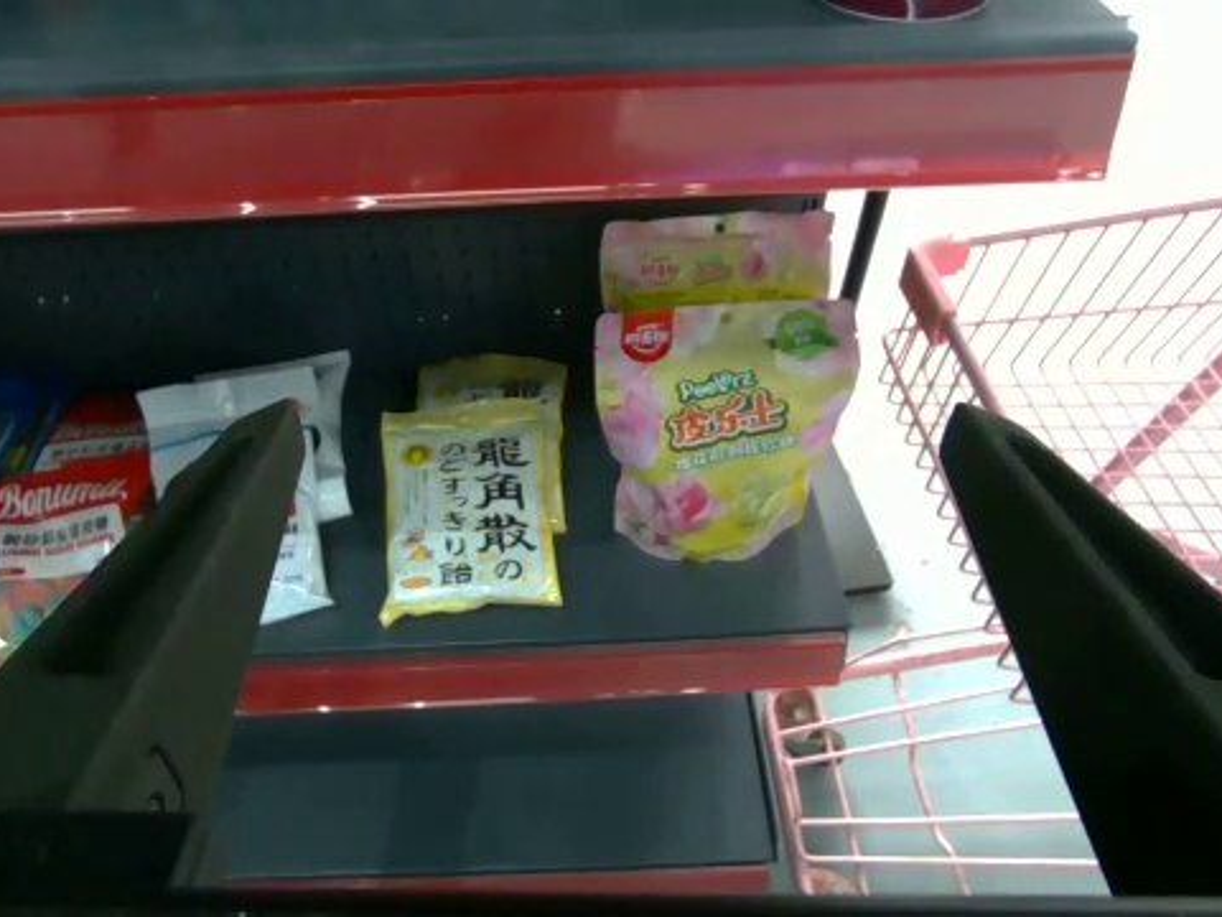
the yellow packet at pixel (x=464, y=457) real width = 4.8 inches
